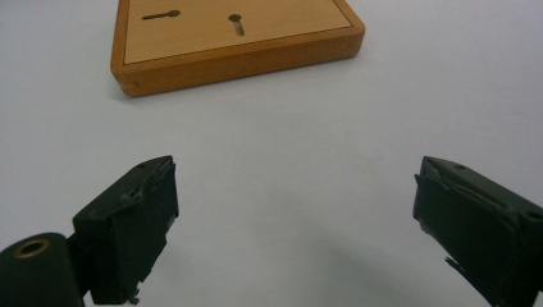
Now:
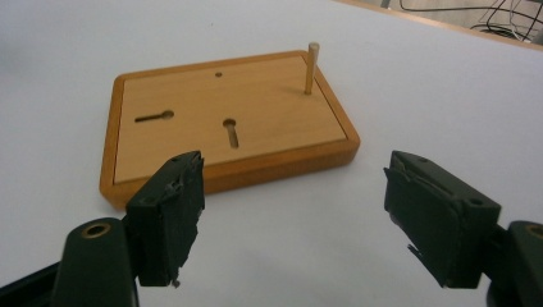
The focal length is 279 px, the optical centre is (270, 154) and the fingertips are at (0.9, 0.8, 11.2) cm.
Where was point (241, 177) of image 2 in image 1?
[248, 60]
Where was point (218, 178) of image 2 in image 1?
[225, 60]
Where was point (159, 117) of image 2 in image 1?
[166, 15]
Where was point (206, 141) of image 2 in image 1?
[213, 31]
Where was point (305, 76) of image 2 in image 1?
out of view
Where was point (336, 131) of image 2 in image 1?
[340, 21]
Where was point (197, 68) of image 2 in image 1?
out of view
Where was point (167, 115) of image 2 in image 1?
[173, 13]
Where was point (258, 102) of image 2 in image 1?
[262, 1]
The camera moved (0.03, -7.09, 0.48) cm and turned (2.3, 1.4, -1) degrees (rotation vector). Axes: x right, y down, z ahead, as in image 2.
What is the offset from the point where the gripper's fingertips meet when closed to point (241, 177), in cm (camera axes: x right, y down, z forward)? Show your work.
In image 1: (248, 60)
Lens distortion: small
Corrected for the turn = (248, 60) rotated by (-2.3, -1.4, 1) degrees = (243, 72)
Disparity in y = 72 − 177 = -105 px
Pixels from centre = 72 − 154 = -82 px
Depth = (focal length × move down − pixels from centre × move ahead) / disparity = (279 × (-7.09) − (-82) × 0.48) / (-105) = (-1978.11 − (-39.36)) / (-105) = -1938.75 / (-105) = 18.5 cm
Right of the camera = (x − centre x) × depth / focal length = (241 − 270) × 18.5 / 279 = -1.9 cm
Down from the camera = (y − centre y) × depth / focal length = (177 − 154) × 18.5 / 279 = 1.5 cm
From the fingertips = (right, down, depth) − fingertips = (-1.9, 1.5, 18.5) − (0.9, 0.8, 11.2) = (-2.8, 0.7, 7.3) cm
Between the fingers? no
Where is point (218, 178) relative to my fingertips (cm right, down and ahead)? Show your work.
In image 1: (225, 60)
Lens distortion: small
Corrected for the turn = (225, 60) rotated by (-2.3, -1.4, 1) degrees = (220, 71)
Disparity in y = 71 − 178 = -107 px
Pixels from centre = 71 − 154 = -83 px
Depth = (focal length × move down − pixels from centre × move ahead) / disparity = (279 × (-7.09) − (-83) × 0.48) / (-107) = (-1978.11 − (-39.84)) / (-107) = -1938.27 / (-107) = 18.1 cm
Right of the camera = (x − centre x) × depth / focal length = (218 − 270) × 18.1 / 279 = -3.4 cm
Down from the camera = (y − centre y) × depth / focal length = (178 − 154) × 18.1 / 279 = 1.6 cm
From the fingertips = (right, down, depth) − fingertips = (-3.4, 1.6, 18.1) − (0.9, 0.8, 11.2) = (-4.3, 0.8, 6.9) cm
Between the fingers? no
